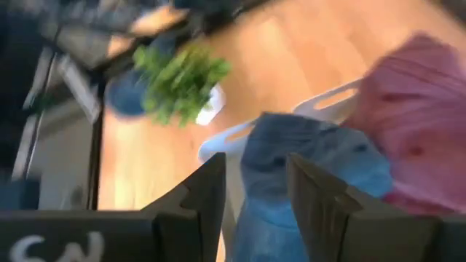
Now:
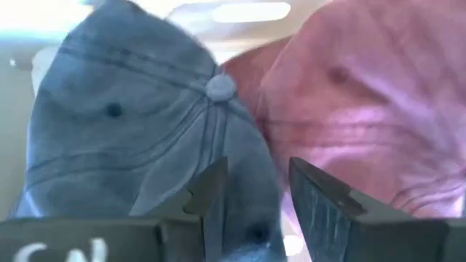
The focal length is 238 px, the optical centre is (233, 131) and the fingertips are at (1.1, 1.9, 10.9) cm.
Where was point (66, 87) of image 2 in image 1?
[256, 155]
